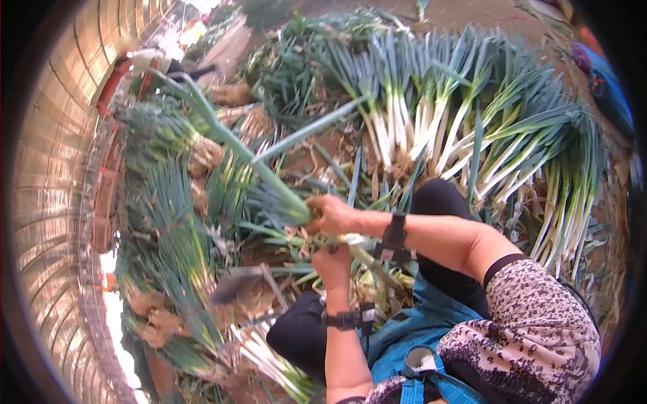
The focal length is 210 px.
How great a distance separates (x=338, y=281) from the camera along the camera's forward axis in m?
0.365

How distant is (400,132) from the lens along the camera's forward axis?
79.0 centimetres

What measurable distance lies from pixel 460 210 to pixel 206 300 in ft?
4.296

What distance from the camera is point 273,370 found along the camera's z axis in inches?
24.69

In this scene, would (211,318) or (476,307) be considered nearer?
(476,307)

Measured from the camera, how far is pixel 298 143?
1161mm

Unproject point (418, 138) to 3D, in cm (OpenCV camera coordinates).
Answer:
(36.6, -27.8, 74.8)

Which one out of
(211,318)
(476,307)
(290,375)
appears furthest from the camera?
(211,318)

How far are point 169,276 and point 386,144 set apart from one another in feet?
4.477

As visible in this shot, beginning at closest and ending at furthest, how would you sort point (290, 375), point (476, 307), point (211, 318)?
point (476, 307) < point (290, 375) < point (211, 318)

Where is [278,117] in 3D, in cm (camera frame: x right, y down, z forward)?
(-32.1, -59.0, 123.7)

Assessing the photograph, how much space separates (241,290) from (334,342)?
747 mm

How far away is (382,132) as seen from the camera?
0.873 meters

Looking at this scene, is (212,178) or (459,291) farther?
(212,178)

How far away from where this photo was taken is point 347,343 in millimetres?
308

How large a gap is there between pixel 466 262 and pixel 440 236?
0.210 feet

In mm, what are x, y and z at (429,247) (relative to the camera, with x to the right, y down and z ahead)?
(163, 65, 302)

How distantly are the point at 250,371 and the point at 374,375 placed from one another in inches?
48.99

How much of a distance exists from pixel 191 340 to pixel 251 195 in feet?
3.675

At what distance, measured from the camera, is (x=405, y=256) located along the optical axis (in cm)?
59.8

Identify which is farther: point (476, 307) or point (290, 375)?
point (290, 375)

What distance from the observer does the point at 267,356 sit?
25.95 inches

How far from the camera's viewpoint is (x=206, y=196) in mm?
1105
